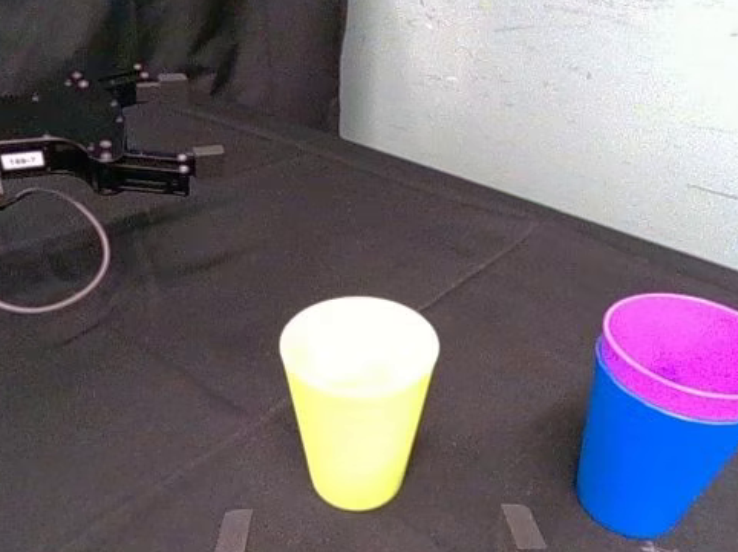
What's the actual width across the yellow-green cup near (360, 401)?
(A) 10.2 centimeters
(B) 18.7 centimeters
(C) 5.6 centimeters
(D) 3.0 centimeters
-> (C)
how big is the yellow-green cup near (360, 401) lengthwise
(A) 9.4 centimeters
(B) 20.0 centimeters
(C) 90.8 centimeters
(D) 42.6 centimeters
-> (A)
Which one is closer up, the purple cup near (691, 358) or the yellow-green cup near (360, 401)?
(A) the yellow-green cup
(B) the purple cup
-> (A)
